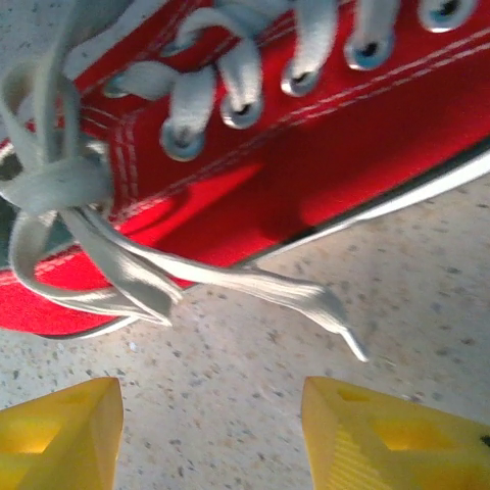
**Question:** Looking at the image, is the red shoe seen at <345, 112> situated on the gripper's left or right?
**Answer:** right

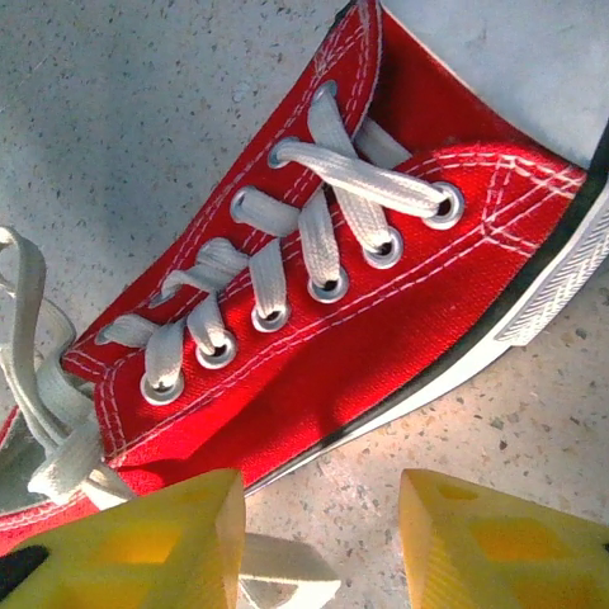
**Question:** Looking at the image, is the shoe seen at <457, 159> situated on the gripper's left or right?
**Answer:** right

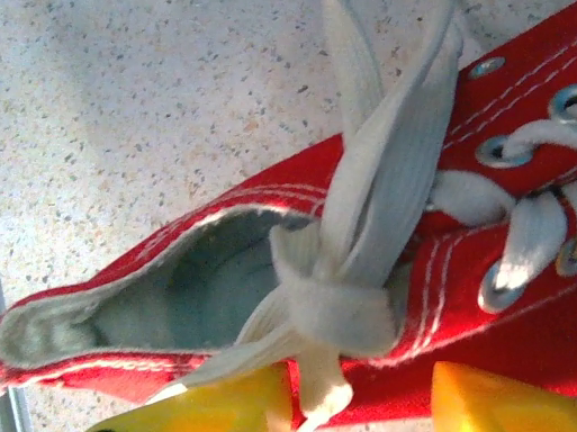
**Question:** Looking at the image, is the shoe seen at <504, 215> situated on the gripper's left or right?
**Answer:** right

